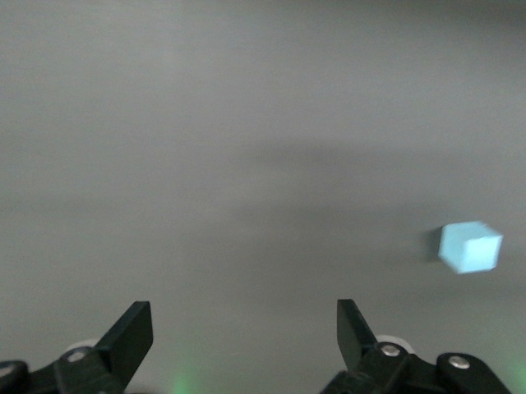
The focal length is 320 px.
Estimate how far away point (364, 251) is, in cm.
56.6
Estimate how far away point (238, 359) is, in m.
0.638
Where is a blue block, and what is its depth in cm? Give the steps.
Location: (470, 245)
Edge pixels: (470, 222), (470, 272)
Span in the image = 272 - 222 = 50 px
Real span ≈ 8.8 cm
Depth = focal length × real span / span in the image = 320 × 8.8 / 50 = 56.3 cm
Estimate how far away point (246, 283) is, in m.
0.574
